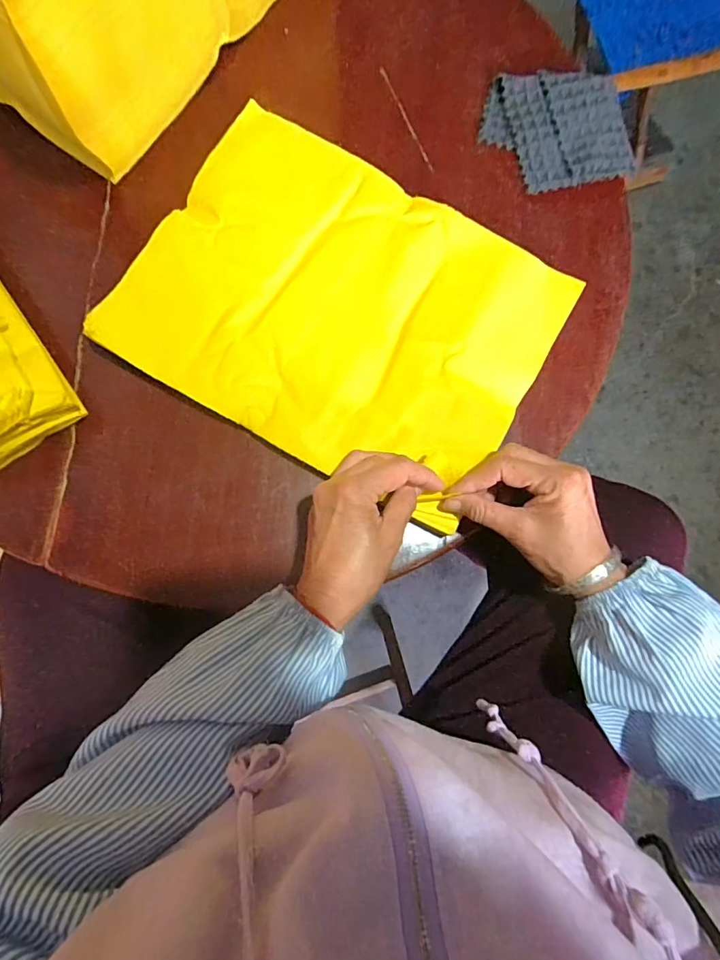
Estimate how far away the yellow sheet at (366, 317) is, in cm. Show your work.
Opposite edges: (163, 219), (515, 415)
Actual size ≈ 35.5 cm
Size in the image = sqrt((515 - 163)^2 + (415 - 219)^2) = 403 px
Focal length ≈ 460 px
Distance = focal length * actual size / size in the image = 460 * 35.5 / 403 = 40.5 cm
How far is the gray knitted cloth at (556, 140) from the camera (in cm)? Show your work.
Opposite edges: (478, 137), (629, 137)
Actual size ≈ 15.1 cm
Size in the image = 629 - 478 = 151 px
Distance = focal length * actual size / size in the image = 460 * 15.1 / 151 = 46.0 cm
